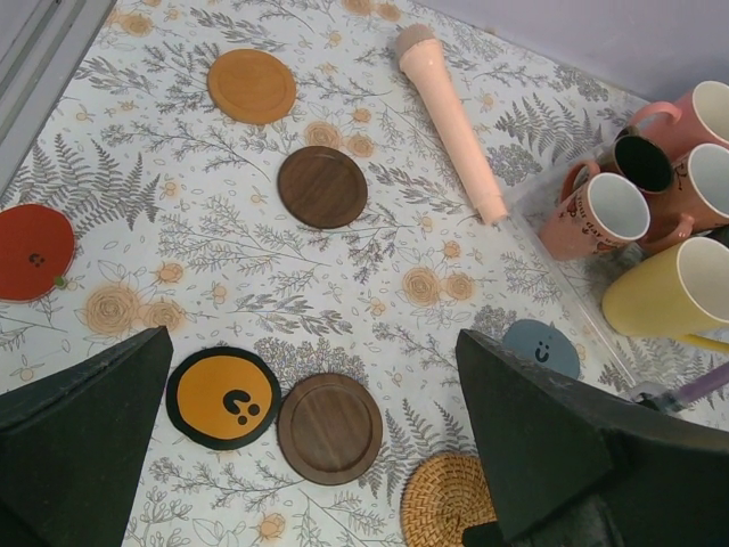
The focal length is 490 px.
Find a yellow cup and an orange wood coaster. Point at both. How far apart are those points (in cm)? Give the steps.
Yellow cup: pixel (680, 295), depth ≈ 42.1 cm
Orange wood coaster: pixel (19, 253), depth ≈ 39.5 cm
Offset in the image plane ≈ 55.9 cm
Depth offset = 42.1 - 39.5 = 2.6 cm
Straight-line distance = sqrt(offset in the image plane^2 + depth offset^2) = sqrt(55.9^2 + 2.6^2) = 56.0 cm
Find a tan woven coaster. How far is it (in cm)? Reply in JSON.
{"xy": [445, 504], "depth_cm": 40.9}
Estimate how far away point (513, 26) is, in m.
0.617
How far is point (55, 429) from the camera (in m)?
0.084
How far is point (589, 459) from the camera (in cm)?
7.7
